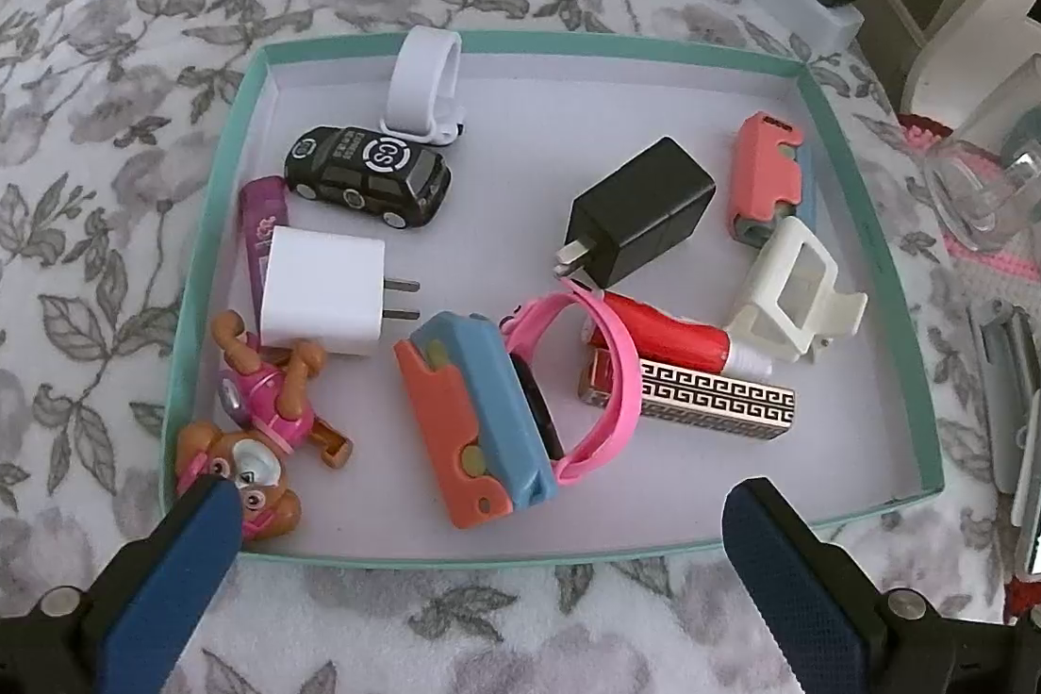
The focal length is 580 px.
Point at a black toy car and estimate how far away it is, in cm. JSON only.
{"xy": [370, 178], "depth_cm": 22.2}
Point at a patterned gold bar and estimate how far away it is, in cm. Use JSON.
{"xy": [718, 404], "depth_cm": 19.1}
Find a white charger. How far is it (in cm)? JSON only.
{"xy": [327, 296], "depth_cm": 19.2}
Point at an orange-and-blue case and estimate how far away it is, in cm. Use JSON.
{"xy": [478, 428], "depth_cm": 17.6}
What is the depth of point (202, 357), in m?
0.204
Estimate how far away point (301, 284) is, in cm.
19.1
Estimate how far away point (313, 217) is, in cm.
24.3
